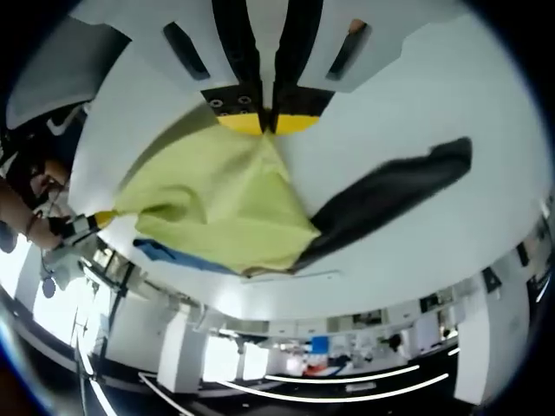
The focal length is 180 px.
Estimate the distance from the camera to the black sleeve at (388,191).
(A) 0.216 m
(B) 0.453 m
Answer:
A
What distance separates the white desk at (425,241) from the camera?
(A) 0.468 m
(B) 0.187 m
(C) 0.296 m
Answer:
C
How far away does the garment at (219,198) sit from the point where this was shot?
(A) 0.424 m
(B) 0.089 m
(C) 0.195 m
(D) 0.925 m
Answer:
C
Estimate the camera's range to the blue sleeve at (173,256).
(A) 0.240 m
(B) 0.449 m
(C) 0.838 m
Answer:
B
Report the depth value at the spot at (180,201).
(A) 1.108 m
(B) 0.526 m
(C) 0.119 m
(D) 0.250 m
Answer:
D
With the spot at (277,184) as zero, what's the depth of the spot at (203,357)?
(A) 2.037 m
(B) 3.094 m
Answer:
B
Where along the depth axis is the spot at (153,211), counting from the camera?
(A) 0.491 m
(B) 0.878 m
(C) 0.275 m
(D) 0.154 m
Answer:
C
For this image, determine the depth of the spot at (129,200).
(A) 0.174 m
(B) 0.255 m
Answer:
B
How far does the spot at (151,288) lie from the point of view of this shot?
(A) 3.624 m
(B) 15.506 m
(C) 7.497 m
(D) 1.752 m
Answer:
A
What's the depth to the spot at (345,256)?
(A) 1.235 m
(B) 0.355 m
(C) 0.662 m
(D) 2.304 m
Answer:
B
